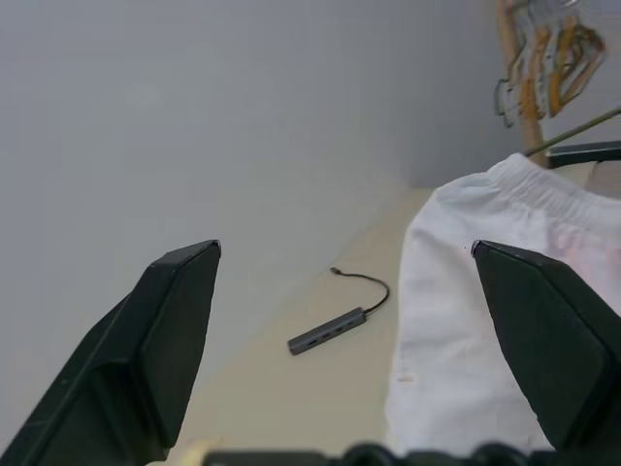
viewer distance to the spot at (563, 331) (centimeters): 7.0
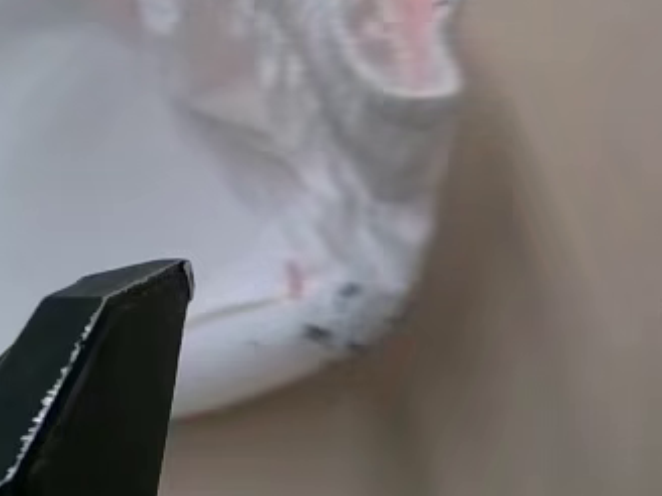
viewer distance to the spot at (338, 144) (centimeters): 13.4
